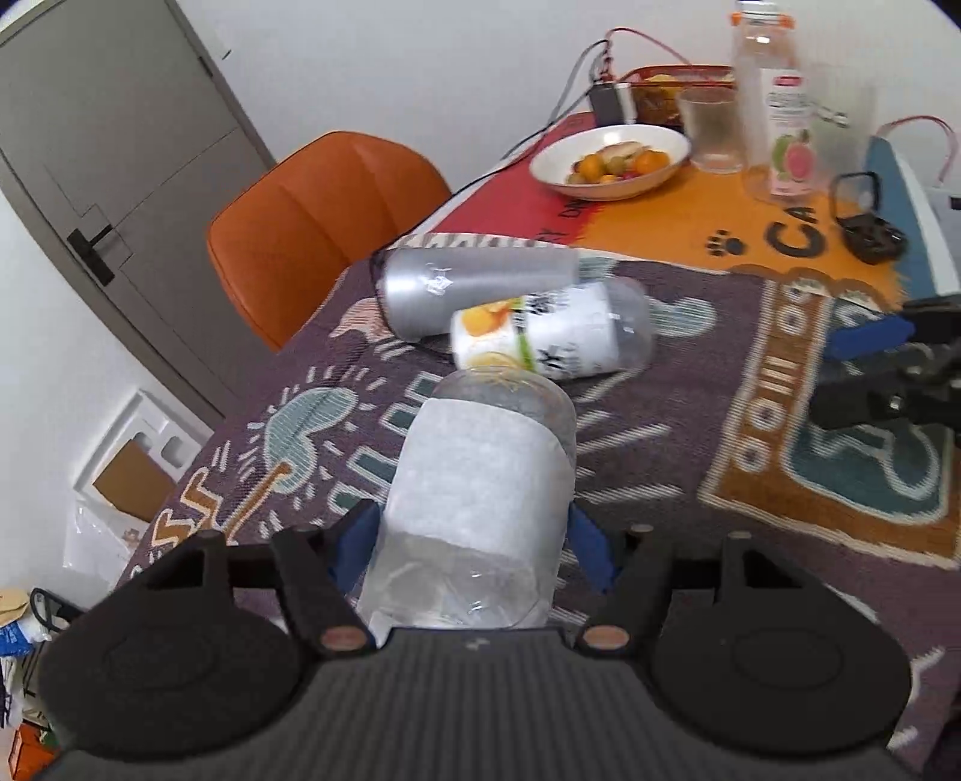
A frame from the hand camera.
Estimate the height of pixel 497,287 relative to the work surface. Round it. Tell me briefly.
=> Measured up from the work surface, pixel 497,287 is at 2 inches.
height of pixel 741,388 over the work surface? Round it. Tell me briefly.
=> Measured up from the work surface, pixel 741,388 is at 0 inches.
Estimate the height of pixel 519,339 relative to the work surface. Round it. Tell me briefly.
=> Relative to the work surface, the height of pixel 519,339 is 2 inches.
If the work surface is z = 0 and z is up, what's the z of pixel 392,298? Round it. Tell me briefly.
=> Relative to the work surface, the height of pixel 392,298 is 2 inches.
